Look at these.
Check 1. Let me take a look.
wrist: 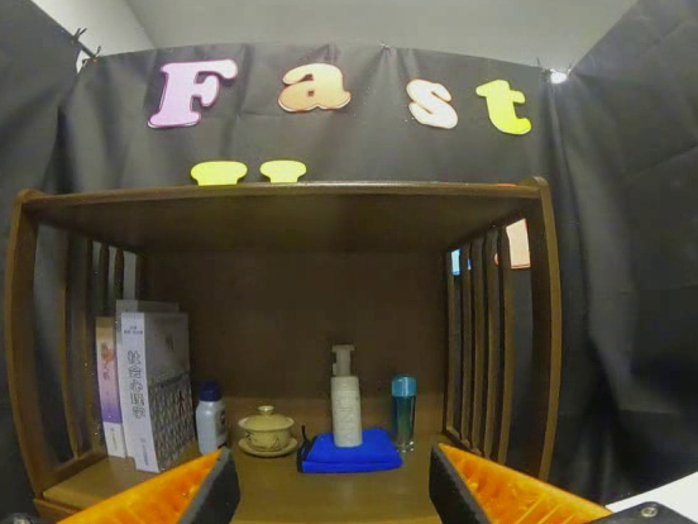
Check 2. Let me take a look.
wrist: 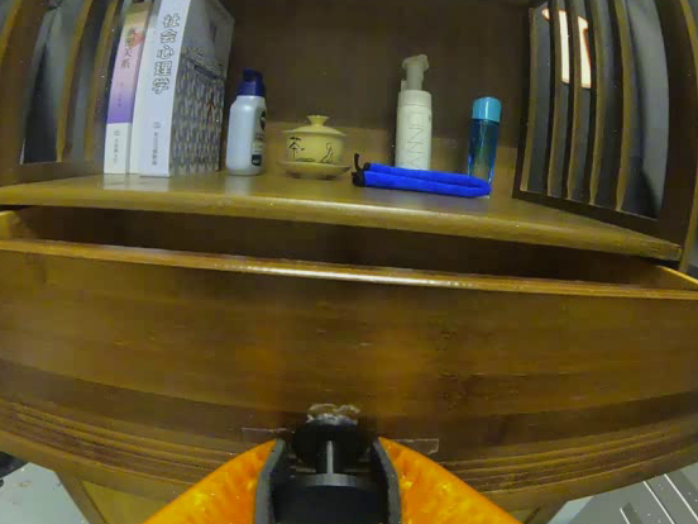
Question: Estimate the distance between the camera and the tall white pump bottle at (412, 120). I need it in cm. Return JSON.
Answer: {"estimate_cm": 46.9}

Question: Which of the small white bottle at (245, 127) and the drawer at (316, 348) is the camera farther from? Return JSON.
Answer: {"estimate": "small white bottle"}

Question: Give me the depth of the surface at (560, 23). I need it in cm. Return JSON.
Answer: {"estimate_cm": 39.8}

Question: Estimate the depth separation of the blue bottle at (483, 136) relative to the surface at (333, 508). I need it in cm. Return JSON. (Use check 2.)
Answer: {"estimate_cm": 35.7}

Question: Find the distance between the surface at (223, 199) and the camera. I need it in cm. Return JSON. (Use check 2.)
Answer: {"estimate_cm": 23.5}

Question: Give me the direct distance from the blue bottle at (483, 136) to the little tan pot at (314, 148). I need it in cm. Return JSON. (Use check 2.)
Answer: {"estimate_cm": 20.5}

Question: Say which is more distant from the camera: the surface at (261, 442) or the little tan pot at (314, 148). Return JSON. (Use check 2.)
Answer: {"estimate": "little tan pot at (314, 148)"}

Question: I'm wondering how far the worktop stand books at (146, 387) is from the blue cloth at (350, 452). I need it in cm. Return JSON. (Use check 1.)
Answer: {"estimate_cm": 29.4}

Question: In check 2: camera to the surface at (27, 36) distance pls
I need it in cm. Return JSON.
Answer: {"estimate_cm": 20.0}

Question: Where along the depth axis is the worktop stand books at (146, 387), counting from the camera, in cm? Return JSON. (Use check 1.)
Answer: {"estimate_cm": 43.8}

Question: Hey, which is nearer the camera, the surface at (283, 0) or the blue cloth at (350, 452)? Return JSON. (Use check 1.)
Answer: {"estimate": "blue cloth at (350, 452)"}

